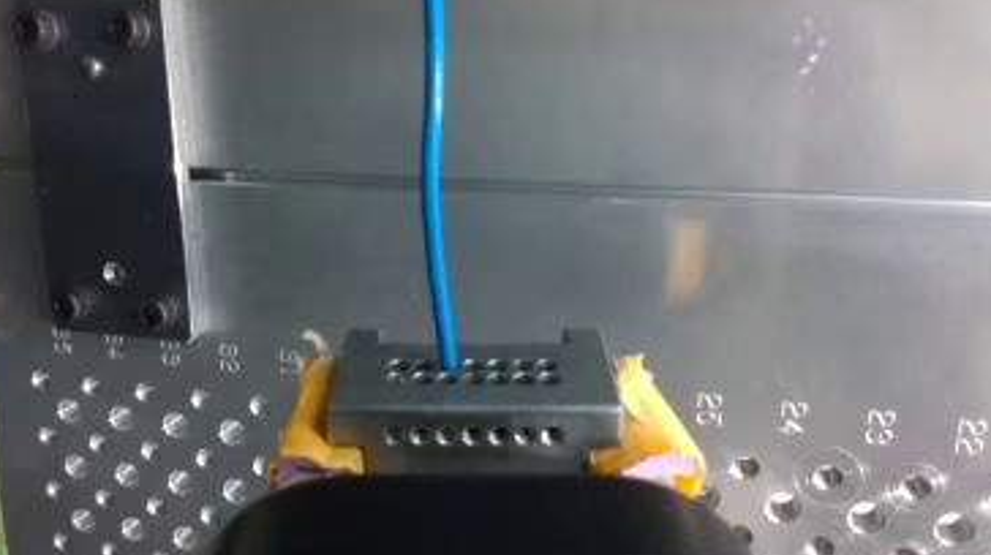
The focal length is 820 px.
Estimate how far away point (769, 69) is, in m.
0.189
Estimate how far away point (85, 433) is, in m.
0.272
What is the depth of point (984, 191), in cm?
18.3
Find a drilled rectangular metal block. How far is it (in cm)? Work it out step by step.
Position in the image: (513, 414)
Edge pixels: (330, 401), (616, 401)
Size in pixels = 616 - 330 = 286 px
Physical size ≈ 3.9 cm
Distance = focal length · physical size / size in pixels = 820 · 3.9 / 286 = 11.2 cm
